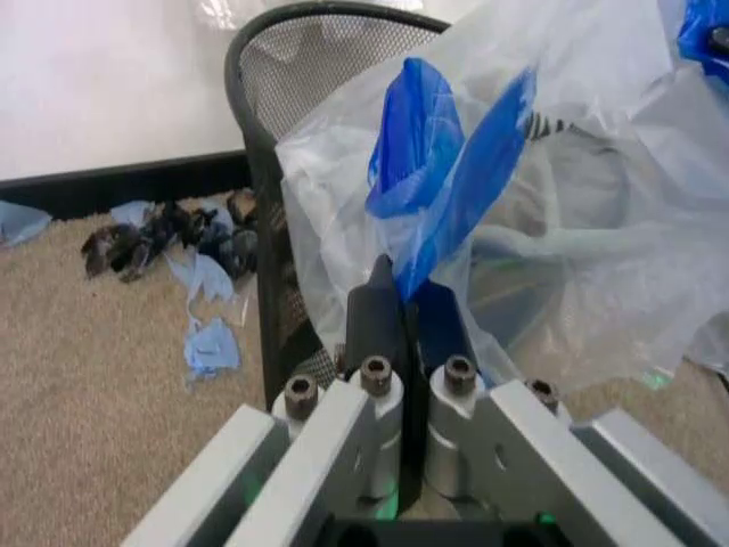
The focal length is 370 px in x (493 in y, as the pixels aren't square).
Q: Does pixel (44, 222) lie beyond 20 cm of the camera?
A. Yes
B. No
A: A
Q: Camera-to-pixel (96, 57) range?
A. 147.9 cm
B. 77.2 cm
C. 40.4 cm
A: C
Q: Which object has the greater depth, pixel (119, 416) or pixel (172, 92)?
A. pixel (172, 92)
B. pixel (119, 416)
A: A
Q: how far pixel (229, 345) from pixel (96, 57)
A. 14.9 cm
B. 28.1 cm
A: B
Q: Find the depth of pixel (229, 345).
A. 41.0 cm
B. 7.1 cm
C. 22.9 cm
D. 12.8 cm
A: A
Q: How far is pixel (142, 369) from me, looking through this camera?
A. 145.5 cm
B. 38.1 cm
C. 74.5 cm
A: B
